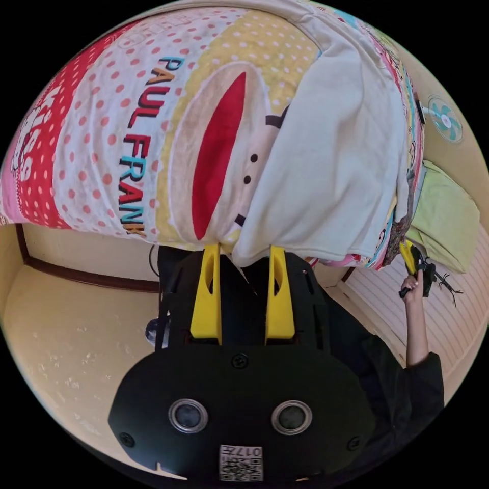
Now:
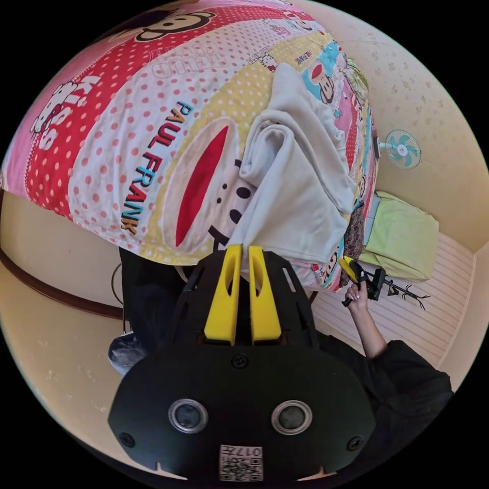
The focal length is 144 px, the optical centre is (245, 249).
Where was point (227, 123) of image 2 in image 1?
[243, 69]
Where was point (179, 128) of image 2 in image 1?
[167, 88]
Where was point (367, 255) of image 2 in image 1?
[412, 231]
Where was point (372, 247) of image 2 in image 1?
[418, 223]
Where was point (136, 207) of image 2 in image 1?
[134, 208]
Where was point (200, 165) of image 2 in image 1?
[212, 131]
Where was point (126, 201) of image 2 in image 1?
[120, 204]
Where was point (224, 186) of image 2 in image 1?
[254, 158]
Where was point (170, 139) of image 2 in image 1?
[157, 107]
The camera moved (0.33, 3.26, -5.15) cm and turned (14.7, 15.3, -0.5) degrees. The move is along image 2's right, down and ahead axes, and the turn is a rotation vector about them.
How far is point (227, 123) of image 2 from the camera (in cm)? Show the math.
Same point in image 1: (243, 69)
Lens distortion: too large to triangulate
Depth by eye ≈ 14.8 cm
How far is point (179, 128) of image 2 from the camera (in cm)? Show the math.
Same point in image 1: (167, 88)
Lens distortion: too large to triangulate
Depth by eye ≈ 11.5 cm
